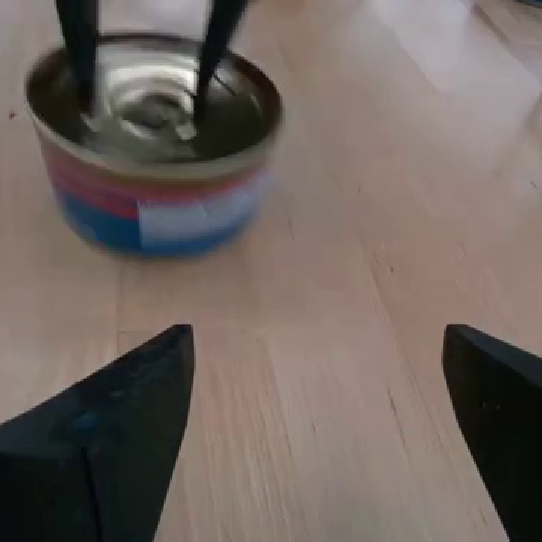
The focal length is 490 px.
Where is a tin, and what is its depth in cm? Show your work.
Position in the image: (155, 175)
Edges: (41, 144), (273, 144)
Size in pixels = 273 - 41 = 232 px
Physical size ≈ 7.4 cm
Distance from the camera = focal length * physical size / size in pixels = 490 * 7.4 / 232 = 15.6 cm
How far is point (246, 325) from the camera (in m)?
0.168
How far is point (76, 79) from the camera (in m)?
0.166
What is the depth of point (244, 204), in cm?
17.9
